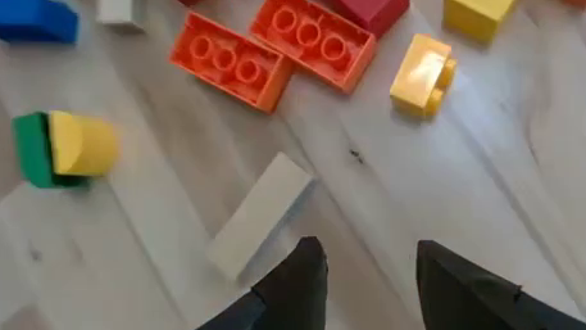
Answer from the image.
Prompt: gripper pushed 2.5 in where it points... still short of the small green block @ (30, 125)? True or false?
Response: True

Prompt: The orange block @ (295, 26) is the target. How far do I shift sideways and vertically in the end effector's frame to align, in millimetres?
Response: Shift 32 mm left and 57 mm up.

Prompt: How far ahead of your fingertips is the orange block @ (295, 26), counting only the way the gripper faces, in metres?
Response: About 0.143 m.

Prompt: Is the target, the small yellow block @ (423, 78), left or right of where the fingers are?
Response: Right for the small yellow block @ (423, 78).

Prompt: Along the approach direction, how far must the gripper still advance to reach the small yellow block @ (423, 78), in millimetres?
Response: 109 mm more.

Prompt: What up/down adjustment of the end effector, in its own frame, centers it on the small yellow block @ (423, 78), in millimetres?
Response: It's 33 mm up in the gripper's frame.

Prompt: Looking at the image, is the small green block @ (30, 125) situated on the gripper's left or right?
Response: Left, no doubt.

